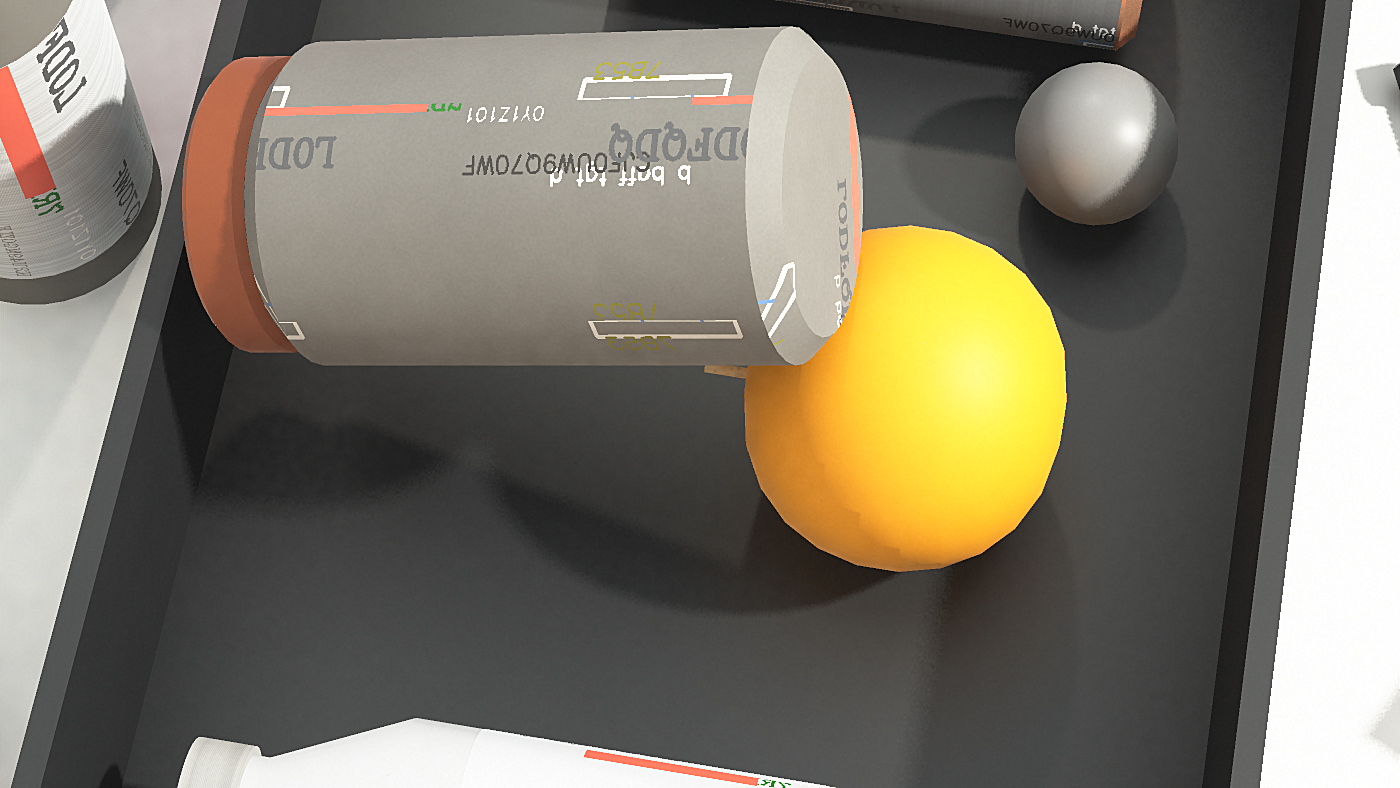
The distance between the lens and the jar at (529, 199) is 734 millimetres.
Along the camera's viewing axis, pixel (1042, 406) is 784 millimetres out.
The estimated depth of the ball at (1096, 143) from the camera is 837 millimetres.
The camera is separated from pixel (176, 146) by 885 millimetres.
